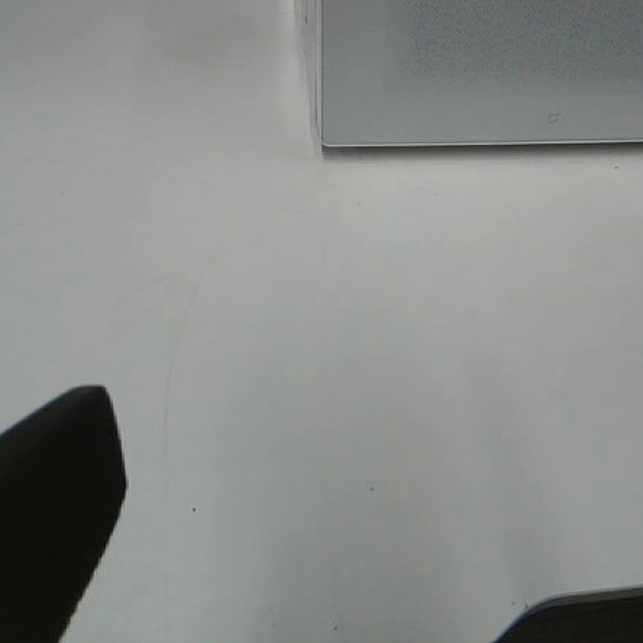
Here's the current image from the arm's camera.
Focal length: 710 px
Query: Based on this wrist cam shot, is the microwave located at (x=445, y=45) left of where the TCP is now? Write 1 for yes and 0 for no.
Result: 0
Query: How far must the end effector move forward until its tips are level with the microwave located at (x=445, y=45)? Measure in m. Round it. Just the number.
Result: 0.39
